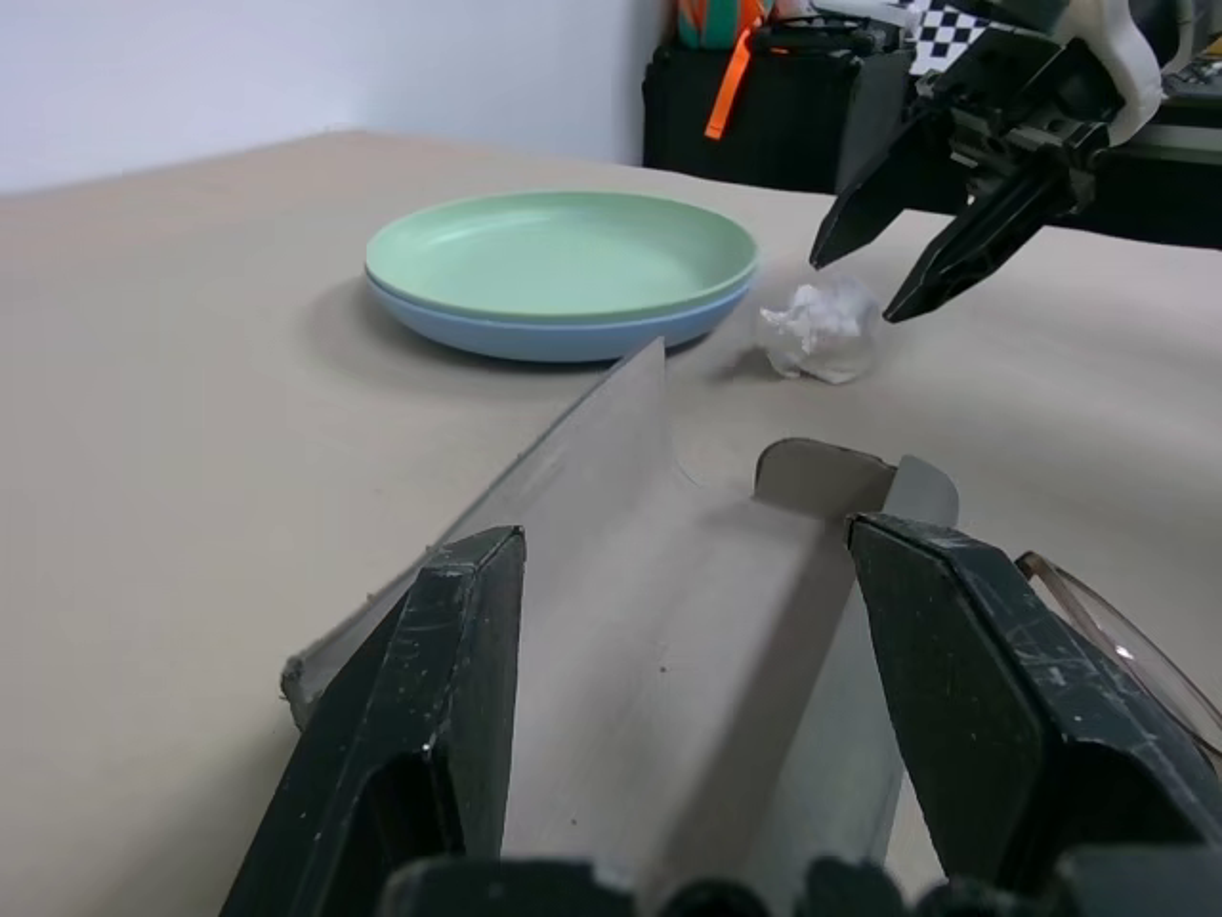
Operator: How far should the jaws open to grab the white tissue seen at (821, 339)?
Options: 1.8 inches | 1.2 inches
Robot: 1.8 inches
